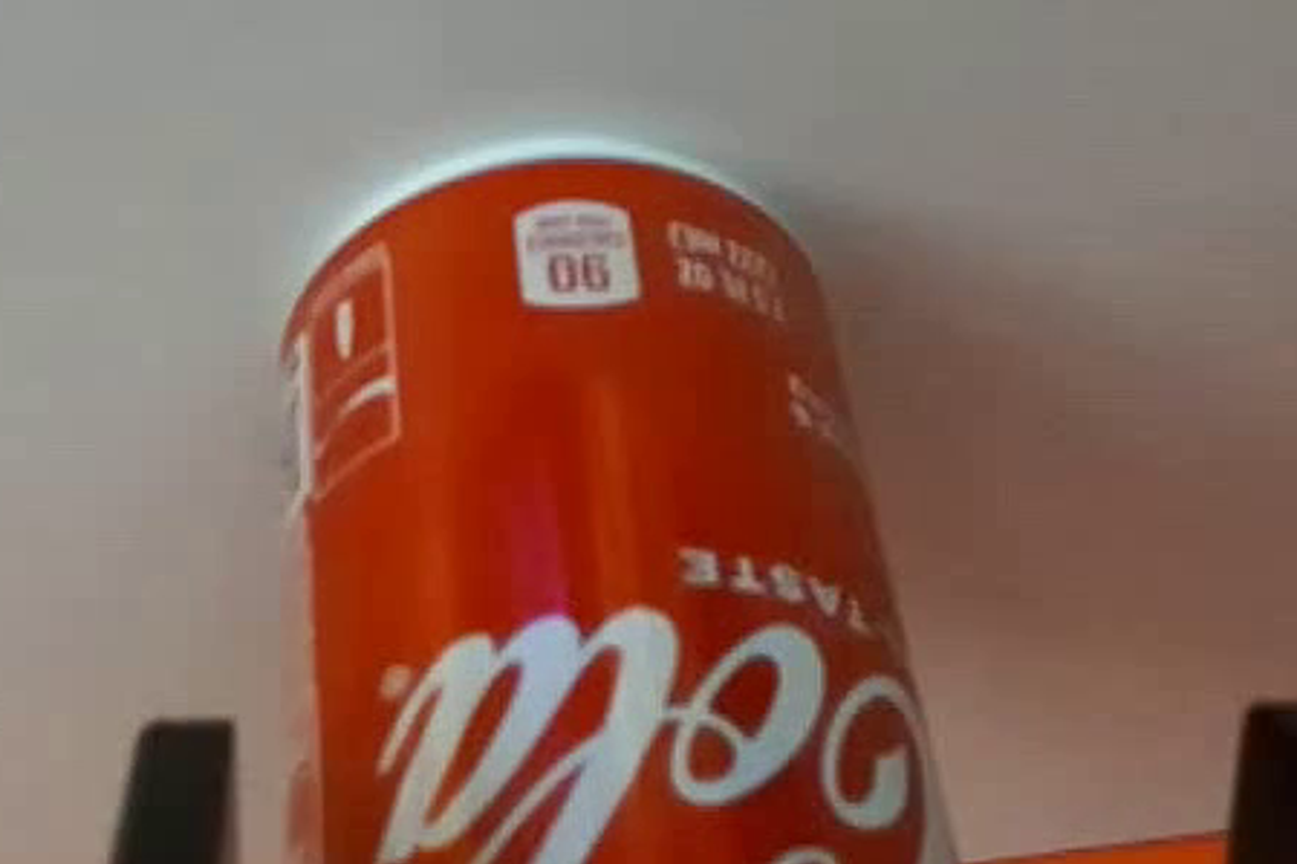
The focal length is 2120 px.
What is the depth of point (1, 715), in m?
0.283
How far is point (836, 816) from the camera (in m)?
0.164
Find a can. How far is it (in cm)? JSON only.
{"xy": [619, 712], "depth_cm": 16.6}
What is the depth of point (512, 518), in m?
0.176
